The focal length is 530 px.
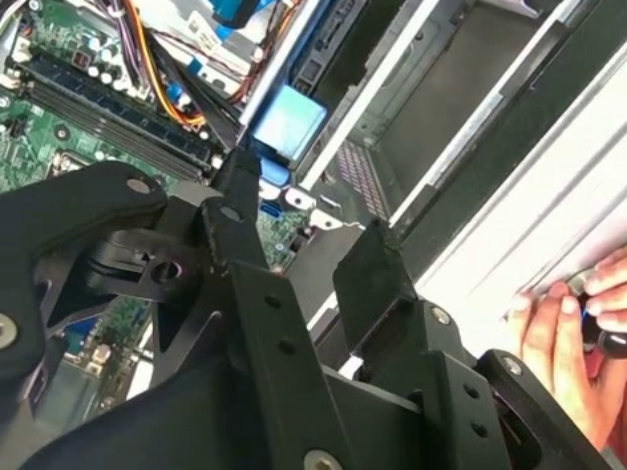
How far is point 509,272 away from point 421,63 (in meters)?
0.199

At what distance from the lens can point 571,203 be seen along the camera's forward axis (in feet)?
1.405

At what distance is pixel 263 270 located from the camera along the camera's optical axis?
97mm

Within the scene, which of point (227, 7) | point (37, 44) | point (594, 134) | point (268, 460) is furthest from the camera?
point (594, 134)

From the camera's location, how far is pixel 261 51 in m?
0.287

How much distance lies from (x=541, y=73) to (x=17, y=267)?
0.193 m

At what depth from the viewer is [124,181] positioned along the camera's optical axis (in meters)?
0.105

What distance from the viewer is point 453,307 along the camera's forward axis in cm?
47.5

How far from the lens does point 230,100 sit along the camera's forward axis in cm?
31.0

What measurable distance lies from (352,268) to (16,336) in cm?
10.1

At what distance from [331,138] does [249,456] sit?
0.587ft

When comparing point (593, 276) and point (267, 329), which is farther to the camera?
point (593, 276)

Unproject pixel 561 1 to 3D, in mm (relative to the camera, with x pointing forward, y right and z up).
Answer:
(196, 89, 84)

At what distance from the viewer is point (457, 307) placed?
0.475 meters

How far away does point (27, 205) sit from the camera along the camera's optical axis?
0.279ft

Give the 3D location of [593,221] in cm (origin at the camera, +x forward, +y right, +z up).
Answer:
(43.7, 22.3, 1.1)

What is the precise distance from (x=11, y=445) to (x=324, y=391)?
0.139ft

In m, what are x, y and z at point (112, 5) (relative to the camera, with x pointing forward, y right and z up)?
(0.274, -0.108, 0.123)

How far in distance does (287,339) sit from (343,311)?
63mm

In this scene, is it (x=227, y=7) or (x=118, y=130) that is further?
(x=118, y=130)

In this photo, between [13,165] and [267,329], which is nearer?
[267,329]

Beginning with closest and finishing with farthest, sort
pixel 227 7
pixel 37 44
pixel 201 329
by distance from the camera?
1. pixel 201 329
2. pixel 227 7
3. pixel 37 44

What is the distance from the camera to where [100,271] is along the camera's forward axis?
100mm
